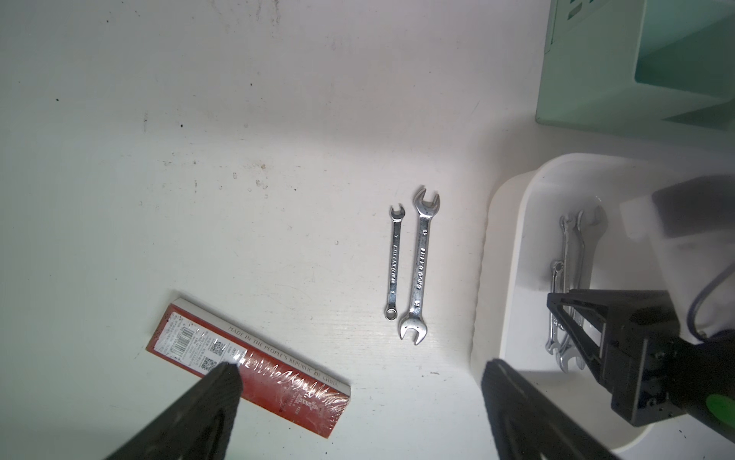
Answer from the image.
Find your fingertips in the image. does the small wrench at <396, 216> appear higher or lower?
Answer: Higher
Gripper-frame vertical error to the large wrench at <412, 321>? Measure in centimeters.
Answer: 11.7 centimeters down
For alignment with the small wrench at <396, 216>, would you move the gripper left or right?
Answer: Right
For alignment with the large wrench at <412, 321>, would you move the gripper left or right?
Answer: Right
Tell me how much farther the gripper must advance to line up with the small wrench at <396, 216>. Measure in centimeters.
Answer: 17.6 centimeters
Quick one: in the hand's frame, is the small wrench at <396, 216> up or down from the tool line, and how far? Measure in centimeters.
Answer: 2.1 centimeters down
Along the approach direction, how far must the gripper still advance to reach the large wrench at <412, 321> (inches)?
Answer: 5.4 inches
